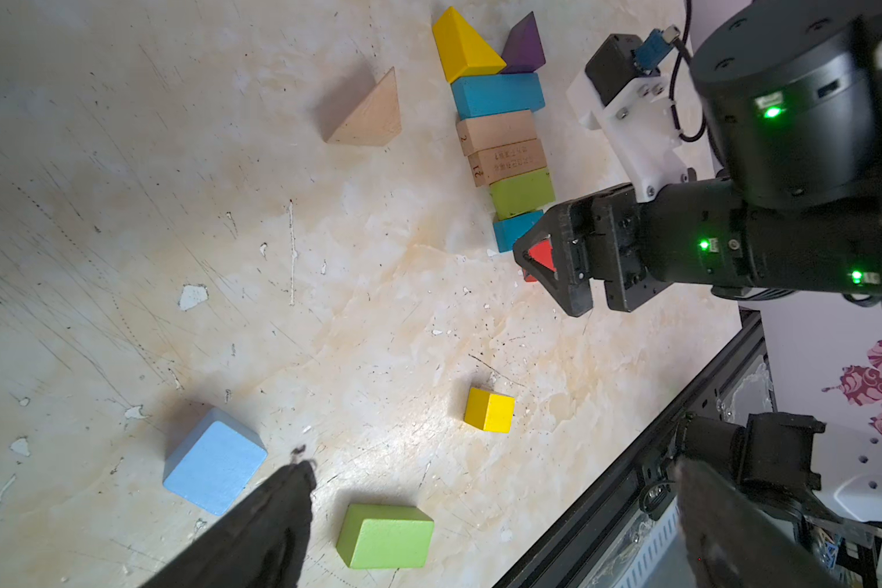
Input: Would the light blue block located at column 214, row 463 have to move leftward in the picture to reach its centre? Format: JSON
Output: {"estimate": "no"}
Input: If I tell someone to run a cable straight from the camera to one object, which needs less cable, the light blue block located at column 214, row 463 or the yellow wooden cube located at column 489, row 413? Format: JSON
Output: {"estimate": "the light blue block"}
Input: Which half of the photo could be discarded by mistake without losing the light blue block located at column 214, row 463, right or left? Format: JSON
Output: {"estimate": "right"}
